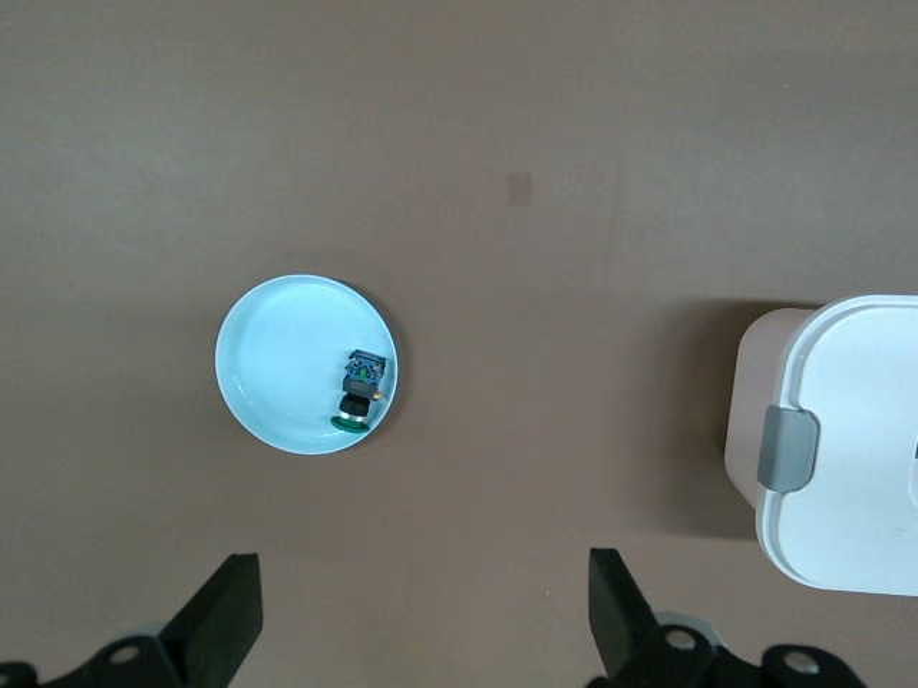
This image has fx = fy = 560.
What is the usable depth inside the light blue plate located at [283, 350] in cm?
approx. 1.6 cm
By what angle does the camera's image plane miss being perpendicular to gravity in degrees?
approx. 10 degrees
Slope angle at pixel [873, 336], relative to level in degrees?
approx. 2 degrees
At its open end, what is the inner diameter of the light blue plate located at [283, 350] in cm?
approx. 16.7 cm
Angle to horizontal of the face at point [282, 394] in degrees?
approx. 2 degrees
